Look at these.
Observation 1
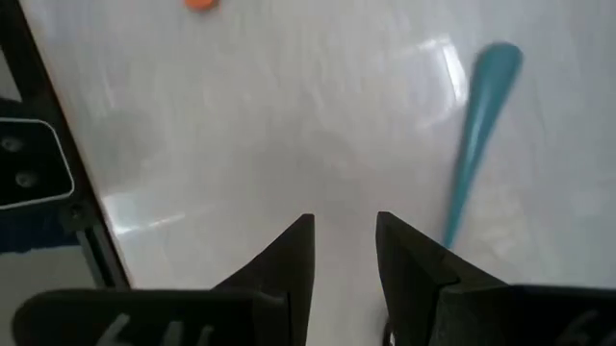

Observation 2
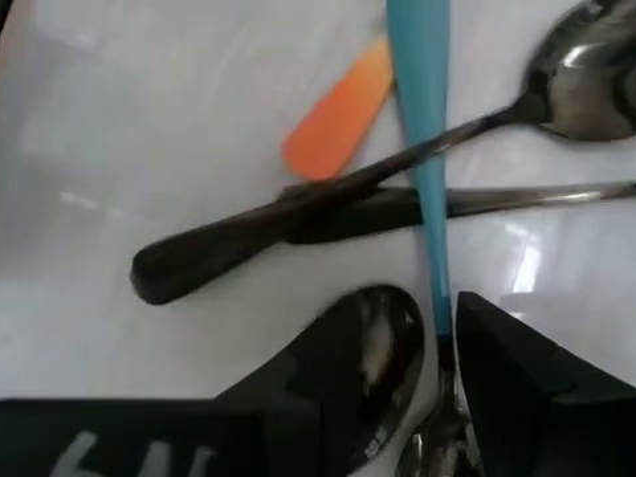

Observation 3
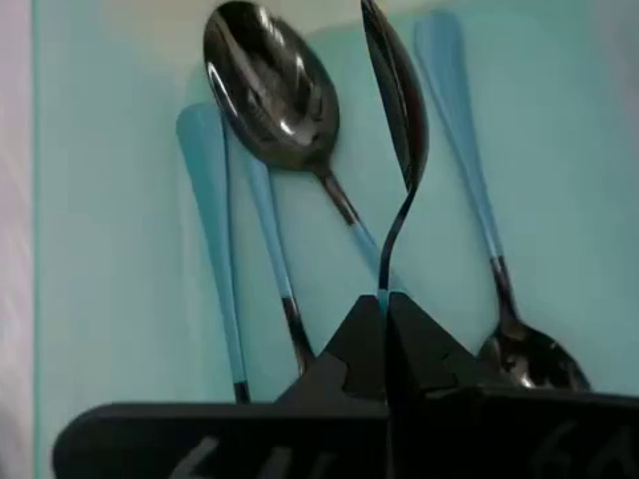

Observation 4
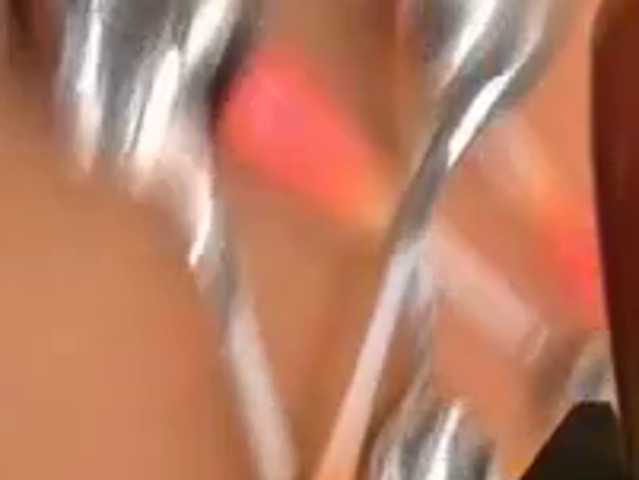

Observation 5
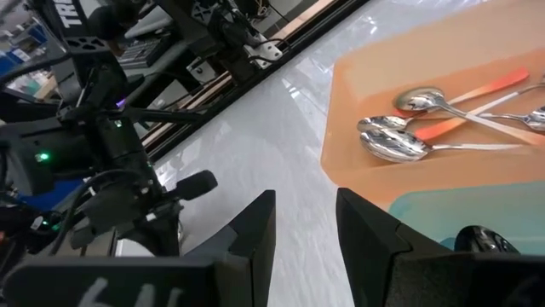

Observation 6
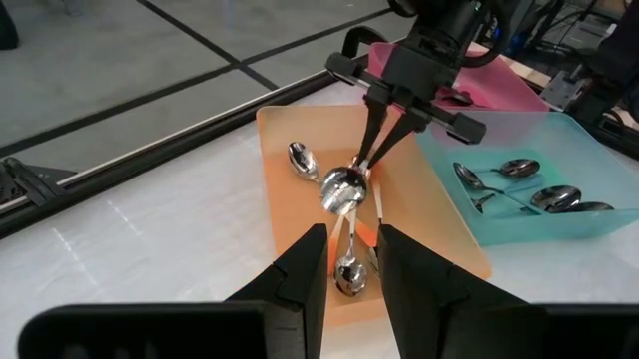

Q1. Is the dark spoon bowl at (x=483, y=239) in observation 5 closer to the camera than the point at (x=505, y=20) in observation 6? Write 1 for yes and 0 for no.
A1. 1

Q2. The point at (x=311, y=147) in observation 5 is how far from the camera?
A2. 384 millimeters

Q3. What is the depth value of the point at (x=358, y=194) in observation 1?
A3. 161 millimeters

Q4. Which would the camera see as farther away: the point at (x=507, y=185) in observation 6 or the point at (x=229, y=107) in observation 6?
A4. the point at (x=229, y=107) in observation 6

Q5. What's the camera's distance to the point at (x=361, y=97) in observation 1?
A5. 155 millimeters

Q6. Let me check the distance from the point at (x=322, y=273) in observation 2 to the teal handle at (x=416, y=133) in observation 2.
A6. 45 millimeters

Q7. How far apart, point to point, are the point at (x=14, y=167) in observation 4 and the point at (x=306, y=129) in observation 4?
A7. 47 millimeters

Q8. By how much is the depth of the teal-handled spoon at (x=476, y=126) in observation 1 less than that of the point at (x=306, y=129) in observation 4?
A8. 39 millimeters

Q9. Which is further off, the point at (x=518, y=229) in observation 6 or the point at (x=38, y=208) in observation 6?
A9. the point at (x=518, y=229) in observation 6

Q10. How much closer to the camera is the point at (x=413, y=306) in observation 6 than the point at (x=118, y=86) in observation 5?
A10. 238 millimeters

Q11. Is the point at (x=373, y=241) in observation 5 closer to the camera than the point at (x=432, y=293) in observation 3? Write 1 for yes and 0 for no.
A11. 1

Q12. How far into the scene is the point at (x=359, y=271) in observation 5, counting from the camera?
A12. 85 millimeters

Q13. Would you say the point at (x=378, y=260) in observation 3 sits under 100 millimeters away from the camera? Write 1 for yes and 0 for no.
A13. 0

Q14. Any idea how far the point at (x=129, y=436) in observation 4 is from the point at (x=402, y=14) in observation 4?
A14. 92 millimeters

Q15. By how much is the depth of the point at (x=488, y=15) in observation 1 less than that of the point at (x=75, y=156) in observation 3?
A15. 59 millimeters

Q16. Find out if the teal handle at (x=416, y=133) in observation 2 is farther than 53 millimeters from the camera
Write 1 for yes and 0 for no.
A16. 1

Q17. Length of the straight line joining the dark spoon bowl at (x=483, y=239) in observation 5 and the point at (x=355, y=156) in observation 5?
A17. 157 millimeters

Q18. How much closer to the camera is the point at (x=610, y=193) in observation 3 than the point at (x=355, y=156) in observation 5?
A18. 182 millimeters

